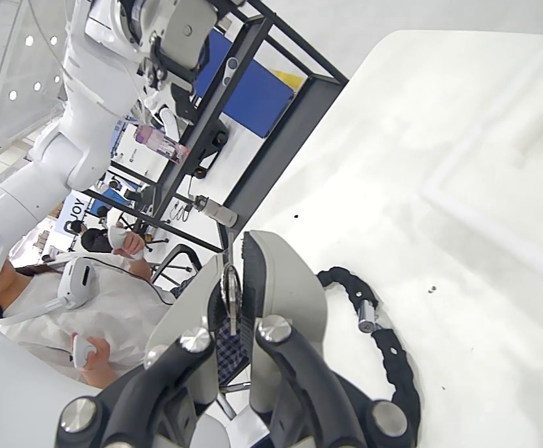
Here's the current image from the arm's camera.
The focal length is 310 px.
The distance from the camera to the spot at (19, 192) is 18.9 inches.
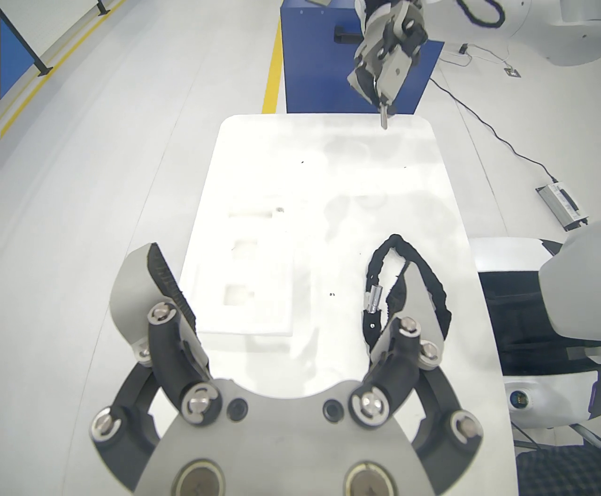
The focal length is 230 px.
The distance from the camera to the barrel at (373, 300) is 15.0 inches.
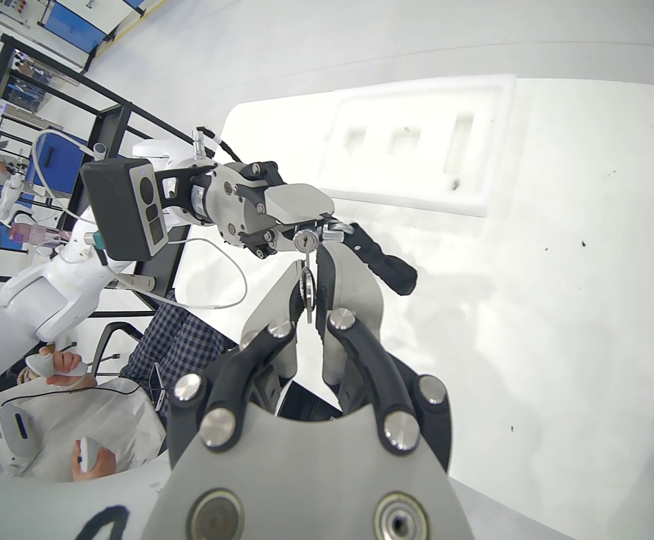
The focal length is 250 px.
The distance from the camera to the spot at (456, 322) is 14.0 inches.
